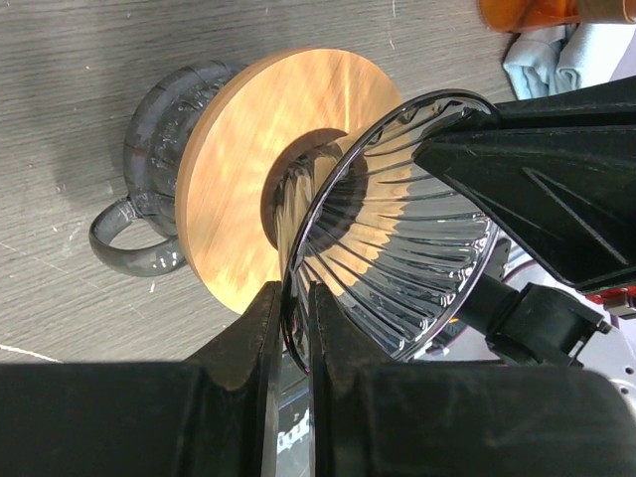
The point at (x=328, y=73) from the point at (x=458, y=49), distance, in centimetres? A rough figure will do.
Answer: About 25cm apart.
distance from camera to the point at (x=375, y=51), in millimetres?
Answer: The point at (x=375, y=51) sits about 312mm away.
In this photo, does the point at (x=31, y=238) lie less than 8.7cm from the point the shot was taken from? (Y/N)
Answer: N.
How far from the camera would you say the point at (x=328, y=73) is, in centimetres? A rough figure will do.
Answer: 16cm, roughly.
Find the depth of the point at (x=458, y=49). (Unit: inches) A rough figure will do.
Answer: Its depth is about 14in.
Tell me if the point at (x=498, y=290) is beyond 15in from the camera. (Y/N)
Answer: Y.
